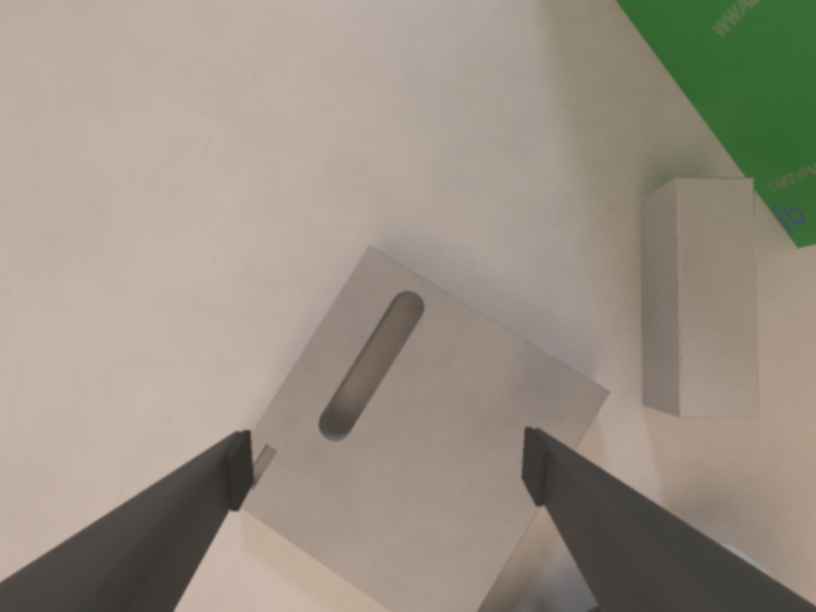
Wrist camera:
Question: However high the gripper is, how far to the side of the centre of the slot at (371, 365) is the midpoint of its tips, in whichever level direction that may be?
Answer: 2.7 centimetres.

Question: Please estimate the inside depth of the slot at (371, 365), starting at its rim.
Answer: 1.5 centimetres.

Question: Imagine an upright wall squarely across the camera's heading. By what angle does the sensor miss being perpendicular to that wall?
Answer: 5 degrees.

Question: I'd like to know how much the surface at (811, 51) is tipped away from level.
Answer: 90 degrees.

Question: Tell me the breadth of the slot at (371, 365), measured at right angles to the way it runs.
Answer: 1.3 centimetres.

